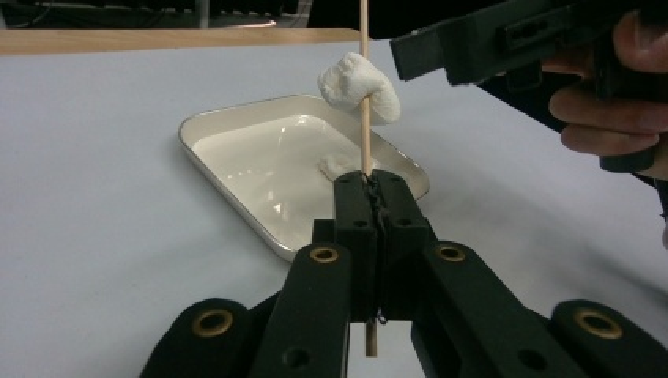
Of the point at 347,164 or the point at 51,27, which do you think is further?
the point at 51,27

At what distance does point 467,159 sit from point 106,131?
321mm

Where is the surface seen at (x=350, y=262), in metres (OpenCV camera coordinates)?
(0.004, 0.015, 0.071)

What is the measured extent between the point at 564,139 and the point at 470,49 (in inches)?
4.46

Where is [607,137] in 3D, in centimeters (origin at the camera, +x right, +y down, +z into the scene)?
(14.4, -2.7, 17.7)

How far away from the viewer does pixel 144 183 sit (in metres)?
0.212

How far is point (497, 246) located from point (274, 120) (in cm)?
21.0

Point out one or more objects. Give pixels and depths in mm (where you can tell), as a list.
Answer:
- lumpy white marshmallow (358,87)
- glossy white tray (229,202): 212 mm
- thin wooden skewer (364,134)

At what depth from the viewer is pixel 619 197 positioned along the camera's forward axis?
39.7 cm

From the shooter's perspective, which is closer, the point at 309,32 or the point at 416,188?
the point at 416,188

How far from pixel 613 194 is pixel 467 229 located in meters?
0.261

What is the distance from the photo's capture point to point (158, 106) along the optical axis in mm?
274

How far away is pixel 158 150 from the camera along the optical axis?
0.777 ft

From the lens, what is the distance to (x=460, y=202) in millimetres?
294

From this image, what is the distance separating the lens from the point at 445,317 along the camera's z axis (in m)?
0.063

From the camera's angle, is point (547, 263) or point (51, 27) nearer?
point (547, 263)

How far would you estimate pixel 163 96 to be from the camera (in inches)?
11.22

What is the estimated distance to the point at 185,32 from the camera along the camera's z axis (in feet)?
1.431
